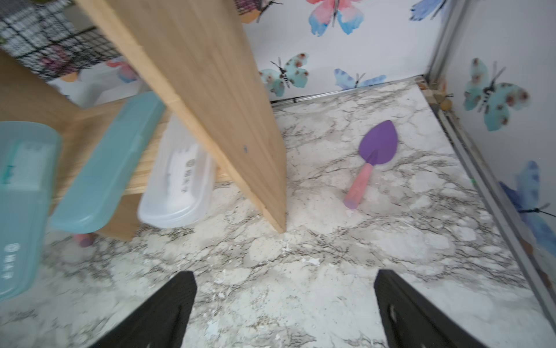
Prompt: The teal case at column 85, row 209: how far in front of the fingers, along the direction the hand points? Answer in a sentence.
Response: The approach depth from the fingertips to the teal case at column 85, row 209 is about 4.6in.

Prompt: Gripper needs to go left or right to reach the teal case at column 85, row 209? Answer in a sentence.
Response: The teal case at column 85, row 209 is positioned to the gripper's left.

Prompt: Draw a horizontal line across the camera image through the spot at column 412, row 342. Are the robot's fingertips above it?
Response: Yes.

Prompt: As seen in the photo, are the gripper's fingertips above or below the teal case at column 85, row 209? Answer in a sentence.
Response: The gripper's fingertips appear below the teal case at column 85, row 209 in the photo.

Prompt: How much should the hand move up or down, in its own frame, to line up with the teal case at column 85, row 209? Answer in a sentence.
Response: In gripper coordinates, the vertical correction needed to align with the teal case at column 85, row 209 is 1.8in down.

